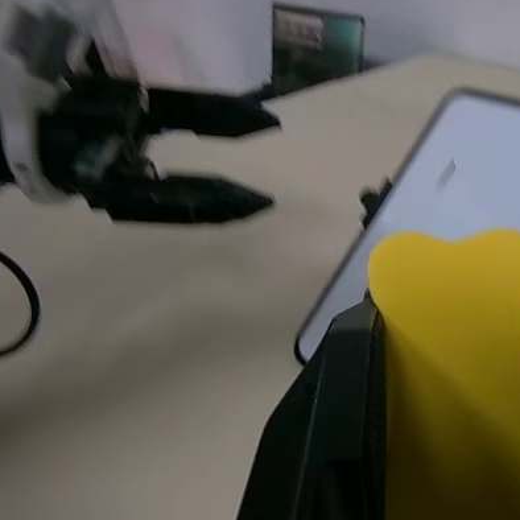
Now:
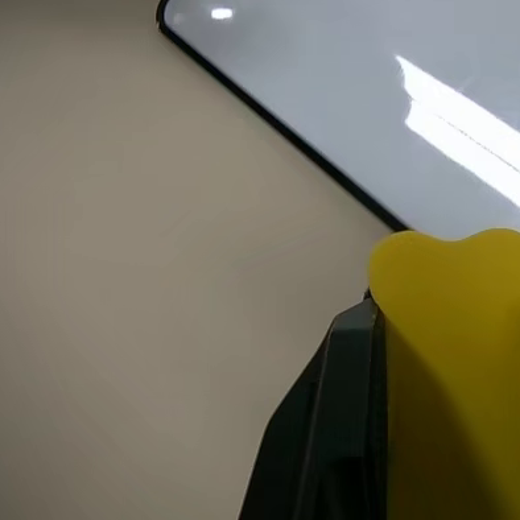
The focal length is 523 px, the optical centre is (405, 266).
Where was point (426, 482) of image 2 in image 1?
moved
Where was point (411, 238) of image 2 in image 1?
moved
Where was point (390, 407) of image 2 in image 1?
on the gripper
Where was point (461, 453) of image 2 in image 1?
moved
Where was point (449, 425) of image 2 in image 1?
moved
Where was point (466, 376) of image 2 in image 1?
moved
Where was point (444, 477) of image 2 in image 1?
moved
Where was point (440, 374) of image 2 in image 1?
moved
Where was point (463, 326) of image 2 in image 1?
moved
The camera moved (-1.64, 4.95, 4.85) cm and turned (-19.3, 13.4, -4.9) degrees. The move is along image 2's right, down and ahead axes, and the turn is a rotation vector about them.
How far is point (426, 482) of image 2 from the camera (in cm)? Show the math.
In image 1: it moved, so can't triangulate
Depth by eye: about 8.5 cm
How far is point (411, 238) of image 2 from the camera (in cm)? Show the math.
In image 1: it moved, so can't triangulate
Depth by eye: about 9.6 cm
